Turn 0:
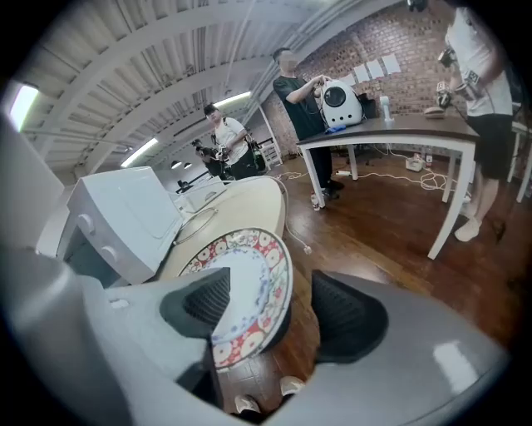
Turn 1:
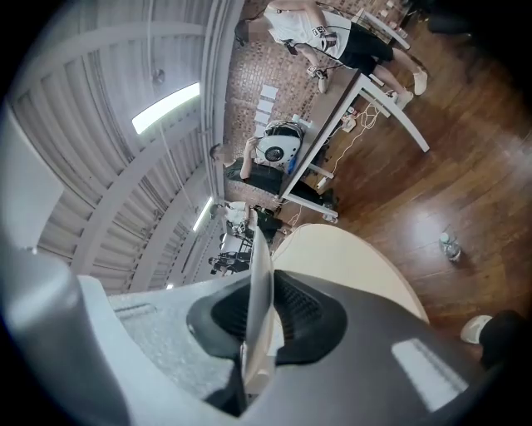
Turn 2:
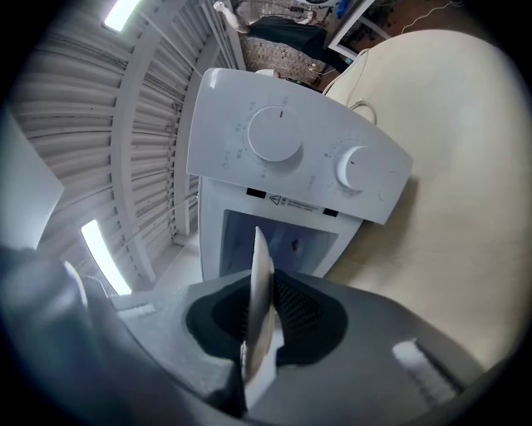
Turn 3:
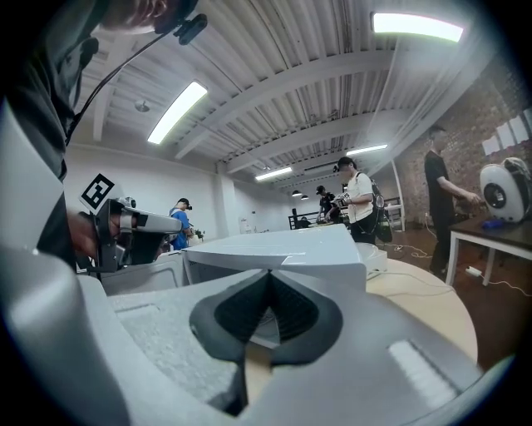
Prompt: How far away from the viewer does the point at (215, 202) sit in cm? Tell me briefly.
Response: About 333.3cm from the camera.

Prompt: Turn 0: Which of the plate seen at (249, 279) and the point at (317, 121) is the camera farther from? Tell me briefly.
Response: The point at (317, 121) is further.

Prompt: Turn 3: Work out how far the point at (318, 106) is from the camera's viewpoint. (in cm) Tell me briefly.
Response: Estimated at 189.5cm.

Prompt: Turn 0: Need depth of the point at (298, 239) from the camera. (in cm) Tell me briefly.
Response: Close to 113.1cm.

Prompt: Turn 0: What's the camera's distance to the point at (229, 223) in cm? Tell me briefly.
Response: Around 27.8cm.

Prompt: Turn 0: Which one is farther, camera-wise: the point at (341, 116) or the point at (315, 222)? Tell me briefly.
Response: The point at (315, 222) is deeper.

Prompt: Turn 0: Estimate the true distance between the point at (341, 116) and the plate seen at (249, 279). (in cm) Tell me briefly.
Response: Roughly 112.2cm in a straight line.

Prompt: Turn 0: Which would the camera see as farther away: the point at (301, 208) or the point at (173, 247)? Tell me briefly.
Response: The point at (301, 208) is further away.

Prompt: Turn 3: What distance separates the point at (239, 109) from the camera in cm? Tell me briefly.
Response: I'd say 151.1cm.

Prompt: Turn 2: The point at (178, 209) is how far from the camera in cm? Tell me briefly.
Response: Somewhere near 283.8cm.

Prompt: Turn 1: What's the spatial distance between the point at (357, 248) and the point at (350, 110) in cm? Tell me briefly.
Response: approx 220.9cm

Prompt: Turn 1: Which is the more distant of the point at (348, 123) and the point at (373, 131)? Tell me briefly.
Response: It would be the point at (348, 123).

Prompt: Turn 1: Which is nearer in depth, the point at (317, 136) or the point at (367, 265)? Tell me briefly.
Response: the point at (367, 265)

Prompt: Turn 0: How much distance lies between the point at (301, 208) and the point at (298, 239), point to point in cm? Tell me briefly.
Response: That's roughly 51.3cm.

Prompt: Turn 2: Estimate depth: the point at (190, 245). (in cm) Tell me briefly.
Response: It's about 299.9cm away.

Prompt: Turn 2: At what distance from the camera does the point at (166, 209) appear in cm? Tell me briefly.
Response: About 250.3cm.

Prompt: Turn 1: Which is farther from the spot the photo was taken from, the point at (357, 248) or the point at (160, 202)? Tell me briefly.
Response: It's the point at (160, 202).

